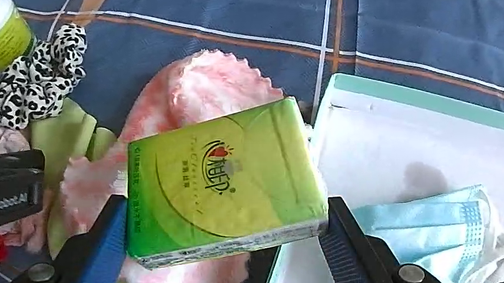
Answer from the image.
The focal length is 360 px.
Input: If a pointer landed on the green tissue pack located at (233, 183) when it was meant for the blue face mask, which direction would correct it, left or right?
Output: right
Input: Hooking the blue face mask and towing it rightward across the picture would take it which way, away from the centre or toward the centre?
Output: away from the centre
